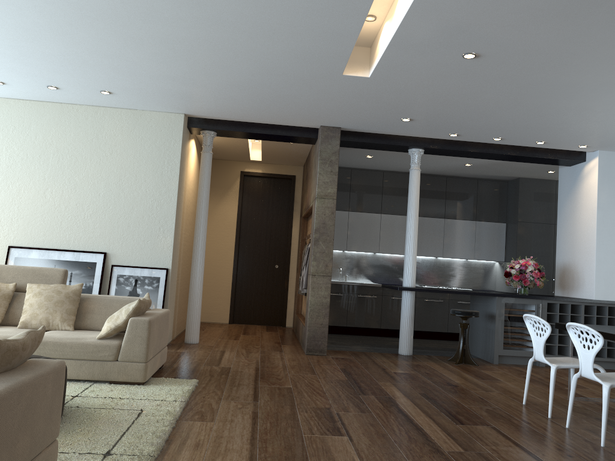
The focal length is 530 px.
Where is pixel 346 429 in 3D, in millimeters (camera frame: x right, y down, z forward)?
(272, 1397, 3738)

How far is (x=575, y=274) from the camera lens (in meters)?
7.69

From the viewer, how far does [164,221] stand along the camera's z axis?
6.79 meters

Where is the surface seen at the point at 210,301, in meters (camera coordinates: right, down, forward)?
(-1.76, 1.28, 9.65)

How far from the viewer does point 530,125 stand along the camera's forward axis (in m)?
6.40

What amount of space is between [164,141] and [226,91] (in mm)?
1397

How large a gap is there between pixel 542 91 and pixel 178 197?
4.42m

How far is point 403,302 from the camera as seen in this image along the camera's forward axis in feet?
24.4

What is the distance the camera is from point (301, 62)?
194 inches

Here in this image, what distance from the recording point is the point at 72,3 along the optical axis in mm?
4057

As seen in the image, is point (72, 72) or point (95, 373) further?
point (72, 72)

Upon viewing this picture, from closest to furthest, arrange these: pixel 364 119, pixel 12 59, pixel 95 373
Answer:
pixel 95 373 < pixel 12 59 < pixel 364 119

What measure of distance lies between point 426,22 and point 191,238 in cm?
550

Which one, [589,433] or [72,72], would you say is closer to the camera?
[589,433]

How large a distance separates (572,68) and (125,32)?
3.86 m

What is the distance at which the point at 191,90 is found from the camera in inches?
235

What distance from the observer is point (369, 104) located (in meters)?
6.03

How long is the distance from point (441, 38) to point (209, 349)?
14.9ft

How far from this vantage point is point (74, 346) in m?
4.48

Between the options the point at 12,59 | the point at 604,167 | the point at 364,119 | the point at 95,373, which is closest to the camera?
the point at 95,373

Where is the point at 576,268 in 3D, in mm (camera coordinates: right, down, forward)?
(3878, 540, 7667)

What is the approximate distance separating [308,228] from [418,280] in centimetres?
252

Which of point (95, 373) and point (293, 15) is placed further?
point (95, 373)
